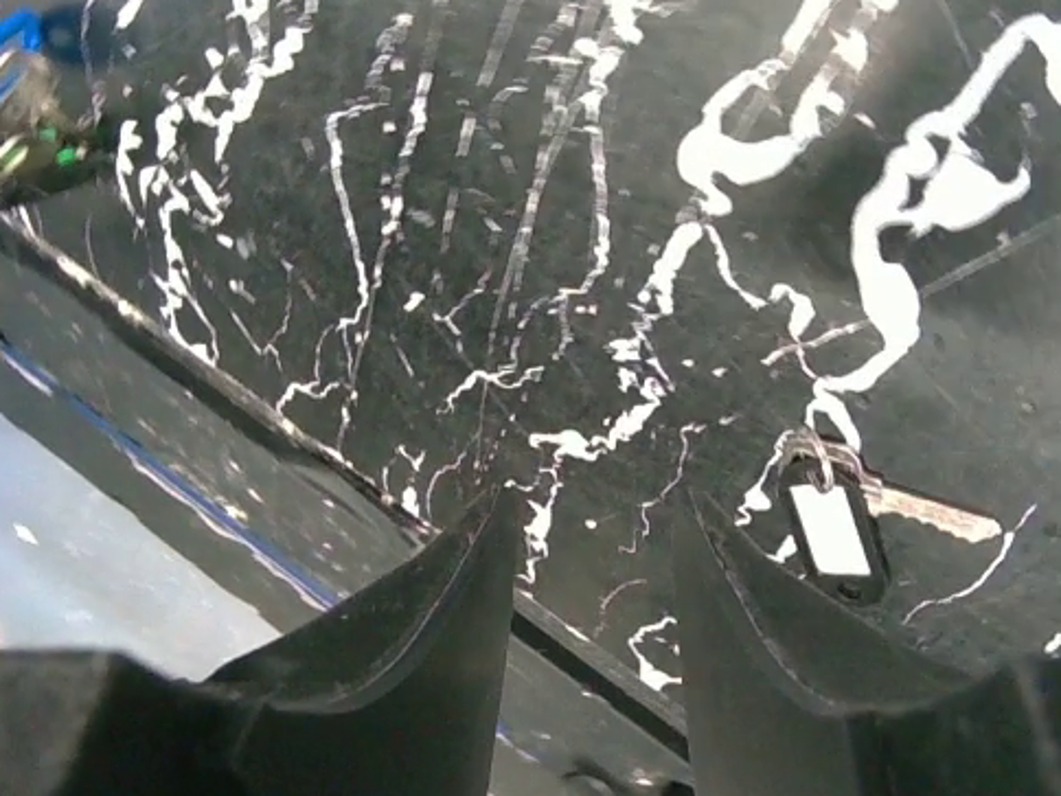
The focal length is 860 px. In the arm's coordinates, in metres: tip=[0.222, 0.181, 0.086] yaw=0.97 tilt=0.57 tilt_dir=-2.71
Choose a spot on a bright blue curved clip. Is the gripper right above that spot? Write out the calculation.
Bright blue curved clip: at (23, 29)
Where the gripper would land: (748, 324)
Offset right in the image ≈ -0.235 m
Offset up in the image ≈ 0.047 m
Image right, in the arm's axes = (cos(yaw), sin(yaw)) = (cos(0.97), sin(0.97)) = (0.565, 0.825)
Image up, in the arm's axes = (-sin(yaw), cos(yaw)) = (-0.825, 0.565)
Move = offset right × image right + offset up × image up = -0.235 × (0.565, 0.825) + 0.047 × (-0.825, 0.565) = (-0.172, -0.167) m
Target = tip + move = (0.222, 0.181) + (-0.172, -0.167) = (0.050, 0.014) m
Distance to move = √((-0.172)² + (-0.167)²) = 0.240 m
Lined up (within 0.02 m)? 0.240 ≥ 0.02, so no
